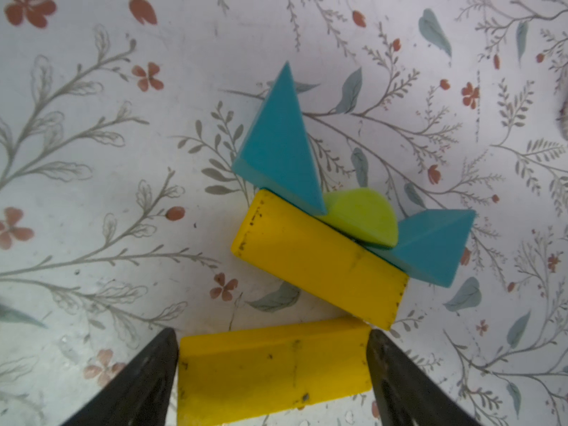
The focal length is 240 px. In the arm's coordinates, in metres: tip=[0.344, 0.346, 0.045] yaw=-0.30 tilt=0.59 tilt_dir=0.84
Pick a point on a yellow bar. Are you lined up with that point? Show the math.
Yellow bar: at (272, 369)
Spot straight below the gripper: (267, 334)
Error right in the image ~ 0.002 m
Error up in the image ~ -0.014 m
Image right, in the arm's axes = (cos(yaw), sin(yaw)) = (cos(-0.30), sin(-0.30)) = (0.955, -0.296)
Image up, in the arm's axes = (-sin(yaw), cos(yaw)) = (0.296, 0.955)
Move = error right * image right + error up * image up = 0.002 * (0.955, -0.296) + (-0.014) * (0.296, 0.955) = (-0.002, -0.014) m
Goal = tip + move = (0.344, 0.346) + (-0.002, -0.014) = (0.342, 0.332) m
Distance to move = sqrt((-0.002)**2 + (-0.014)**2) = 0.014 m
Lined up (within 0.02 m)? 0.014 < 0.02, so yes
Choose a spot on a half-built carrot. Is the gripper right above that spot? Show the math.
Half-built carrot: at (318, 257)
Spot straight below the gripper: (267, 334)
Error right in the image ~ 0.024 m
Error up in the image ~ 0.031 m
Image right, in the arm's axes = (cos(yaw), sin(yaw)) = (cos(-0.30), sin(-0.30)) = (0.955, -0.296)
Image up, in the arm's axes = (-sin(yaw), cos(yaw)) = (0.296, 0.955)
Move = error right * image right + error up * image up = 0.024 * (0.955, -0.296) + 0.031 * (0.296, 0.955) = (0.032, 0.023) m
Goal = tip + move = (0.344, 0.346) + (0.032, 0.023) = (0.376, 0.369) m
Distance to move = sqrt(0.032**2 + 0.023**2) = 0.039 m
Lined up (within 0.02 m)? 0.039 >= 0.02, so no
